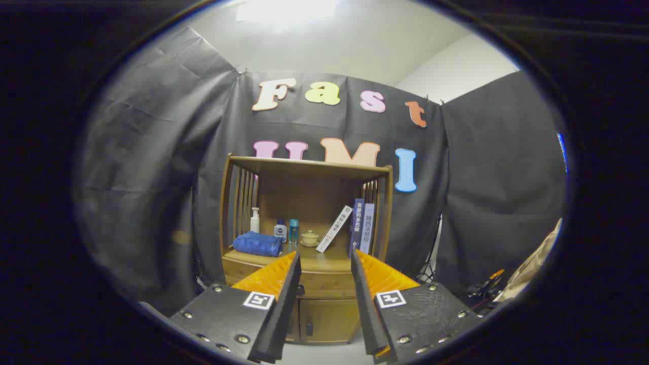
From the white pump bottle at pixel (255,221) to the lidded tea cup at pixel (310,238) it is 27 cm.
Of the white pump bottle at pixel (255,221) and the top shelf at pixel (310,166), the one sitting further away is the white pump bottle.
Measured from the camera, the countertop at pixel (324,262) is 54 cm away.
